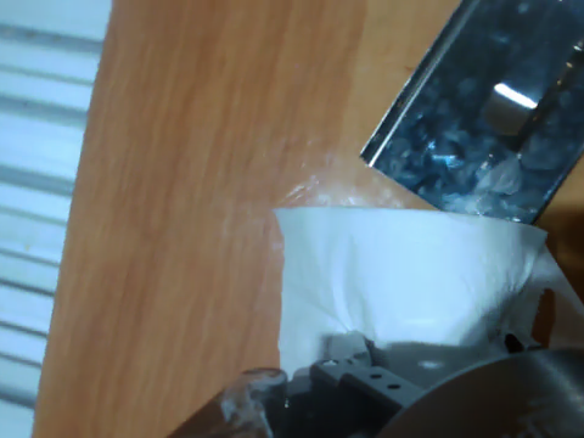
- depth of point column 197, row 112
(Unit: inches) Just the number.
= 13.8
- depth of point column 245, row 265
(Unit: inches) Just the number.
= 13.3
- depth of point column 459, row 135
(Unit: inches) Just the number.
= 12.0
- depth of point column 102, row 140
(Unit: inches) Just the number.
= 14.3
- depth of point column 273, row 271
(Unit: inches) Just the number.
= 13.1
